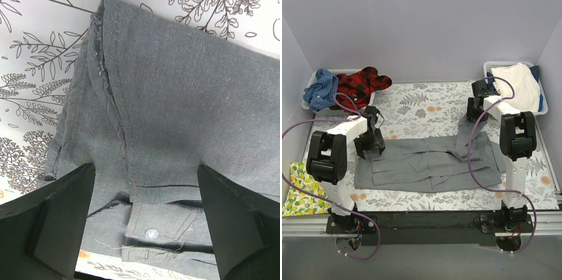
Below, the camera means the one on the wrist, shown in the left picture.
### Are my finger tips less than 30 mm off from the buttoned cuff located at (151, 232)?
no

